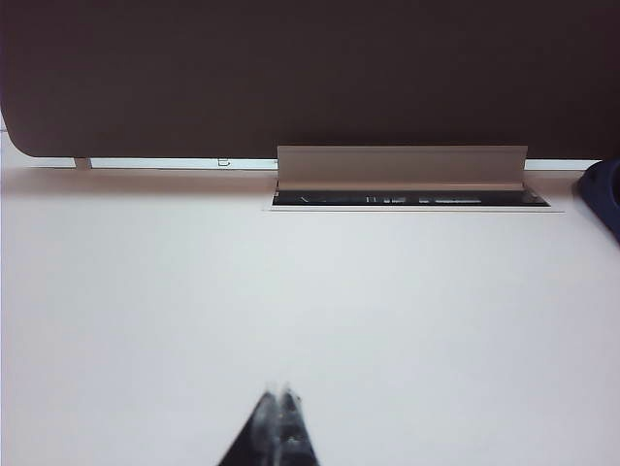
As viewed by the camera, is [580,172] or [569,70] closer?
[569,70]

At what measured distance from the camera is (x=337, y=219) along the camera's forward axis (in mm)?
556

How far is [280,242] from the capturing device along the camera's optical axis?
503mm

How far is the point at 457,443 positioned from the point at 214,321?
208mm

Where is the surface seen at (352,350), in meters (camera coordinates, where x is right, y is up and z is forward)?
(0.033, -0.092, 0.344)

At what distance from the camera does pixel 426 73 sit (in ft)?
2.029

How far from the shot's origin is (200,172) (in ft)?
2.335

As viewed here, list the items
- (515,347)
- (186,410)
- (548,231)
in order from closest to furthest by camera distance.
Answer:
(186,410)
(515,347)
(548,231)

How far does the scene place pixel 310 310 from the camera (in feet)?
1.283

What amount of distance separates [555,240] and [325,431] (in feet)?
1.227

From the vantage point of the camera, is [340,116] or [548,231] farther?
[340,116]

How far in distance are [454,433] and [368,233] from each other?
0.904ft

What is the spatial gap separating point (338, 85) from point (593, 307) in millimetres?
423

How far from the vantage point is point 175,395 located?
30.6 centimetres

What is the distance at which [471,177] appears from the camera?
664mm

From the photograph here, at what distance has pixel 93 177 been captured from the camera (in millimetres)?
692

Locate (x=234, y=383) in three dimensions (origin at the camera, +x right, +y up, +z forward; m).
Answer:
(-0.054, -0.107, 0.315)

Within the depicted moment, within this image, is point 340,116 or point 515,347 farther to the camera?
point 340,116

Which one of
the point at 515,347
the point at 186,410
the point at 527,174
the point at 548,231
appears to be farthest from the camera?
the point at 527,174

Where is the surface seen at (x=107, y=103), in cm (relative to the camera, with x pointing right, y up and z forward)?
(-29.7, 19.0, 65.4)

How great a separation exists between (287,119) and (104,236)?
305 mm

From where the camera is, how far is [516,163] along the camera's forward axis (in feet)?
2.145

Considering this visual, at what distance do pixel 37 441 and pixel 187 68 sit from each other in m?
0.501
